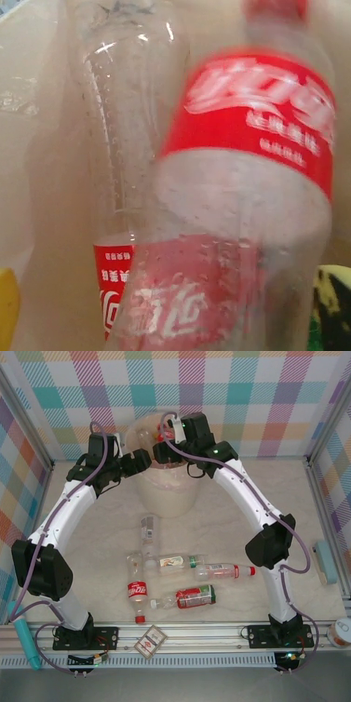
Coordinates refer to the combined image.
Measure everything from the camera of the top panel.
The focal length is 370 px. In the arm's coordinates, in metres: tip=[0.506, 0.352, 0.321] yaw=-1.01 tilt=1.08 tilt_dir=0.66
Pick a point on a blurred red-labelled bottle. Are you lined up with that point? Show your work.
Blurred red-labelled bottle: pixel (257, 166)
Where the gripper would land if lowered straight down: (165, 286)
Error right in the image: about 0.028 m
Error up in the image: about 0.031 m
Image right, in the arm's axes = (cos(yaw), sin(yaw)) = (cos(-1.01), sin(-1.01)) = (0.532, -0.847)
Image up, in the arm's axes = (-sin(yaw), cos(yaw)) = (0.847, 0.532)
Move = error right * image right + error up * image up = 0.028 * (0.532, -0.847) + 0.031 * (0.847, 0.532) = (0.041, -0.007) m
Goal = tip + move = (0.506, 0.352) + (0.041, -0.007) = (0.547, 0.345) m
Distance to move = sqrt(0.041^2 + (-0.007)^2) = 0.042 m
Lined up (within 0.02 m)? 0.042 >= 0.02, so no
